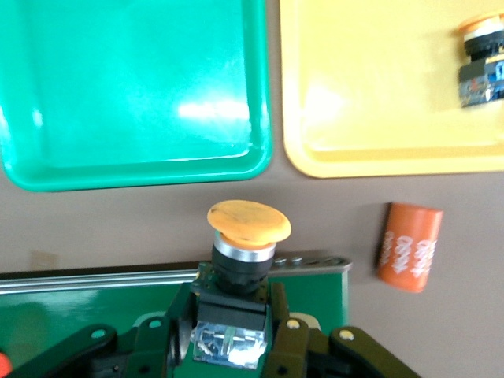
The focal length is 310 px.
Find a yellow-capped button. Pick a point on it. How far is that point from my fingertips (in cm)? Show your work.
Where the fingertips would meet: pixel (233, 301), depth ≈ 16.4 cm
Yellow-capped button: pixel (249, 224), depth ≈ 14.1 cm
Forward = object depth - fingertip depth = 14.1 - 16.4 = -2.3 cm
Right of the fingertips ≈ 0.9 cm
Down from the fingertips ≈ -4.4 cm
Distance = sqrt(forward^2 + right^2 + down^2) = sqrt((-2.3)^2 + 0.9^2 + (-4.4)^2) = 5.0 cm
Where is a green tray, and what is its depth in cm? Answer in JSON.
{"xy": [124, 92], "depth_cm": 29.8}
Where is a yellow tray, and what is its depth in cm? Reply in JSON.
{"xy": [372, 105], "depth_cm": 30.5}
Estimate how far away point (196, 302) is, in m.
0.152
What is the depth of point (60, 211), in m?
0.313
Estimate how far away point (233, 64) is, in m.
0.296
